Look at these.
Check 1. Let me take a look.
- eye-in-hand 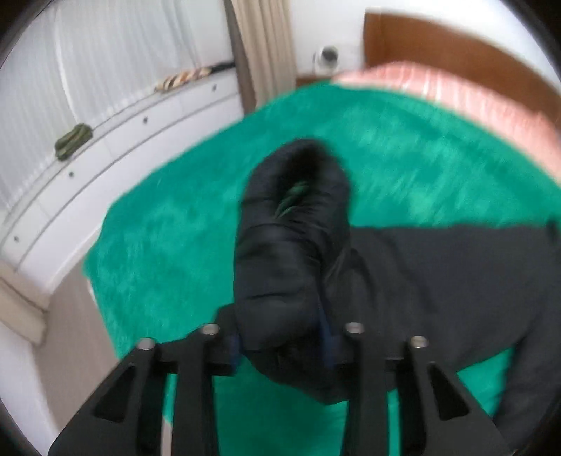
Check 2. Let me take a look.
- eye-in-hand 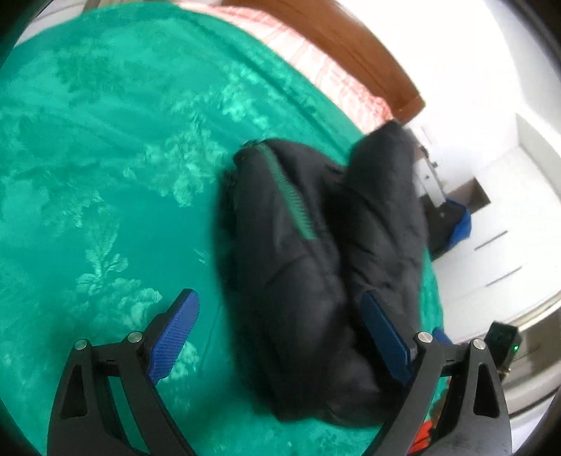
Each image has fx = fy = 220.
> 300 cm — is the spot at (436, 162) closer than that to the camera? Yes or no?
Yes.
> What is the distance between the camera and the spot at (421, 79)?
About 122.4 cm.
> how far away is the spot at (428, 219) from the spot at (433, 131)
About 93.2 cm.
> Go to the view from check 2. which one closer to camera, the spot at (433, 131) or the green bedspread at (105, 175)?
The green bedspread at (105, 175).
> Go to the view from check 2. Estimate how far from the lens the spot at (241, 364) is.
About 16.3 cm.
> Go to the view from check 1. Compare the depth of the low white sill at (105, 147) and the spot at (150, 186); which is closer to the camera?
The spot at (150, 186).
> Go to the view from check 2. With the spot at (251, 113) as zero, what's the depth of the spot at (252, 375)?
About -18.1 cm.
